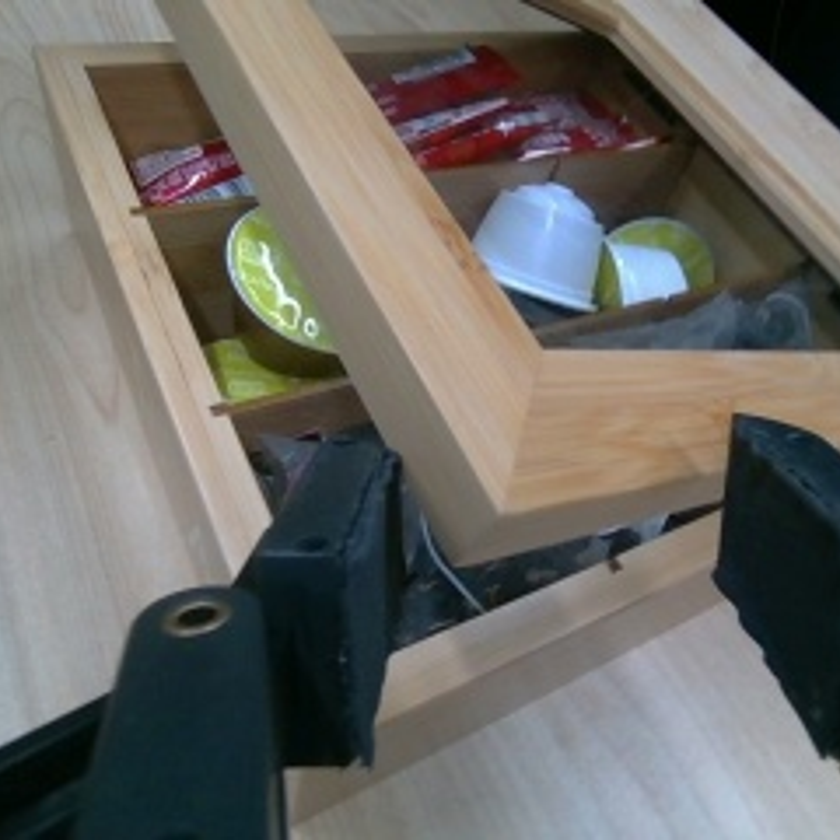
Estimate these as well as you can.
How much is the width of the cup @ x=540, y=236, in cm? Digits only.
4.0
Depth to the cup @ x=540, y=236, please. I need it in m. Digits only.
0.246
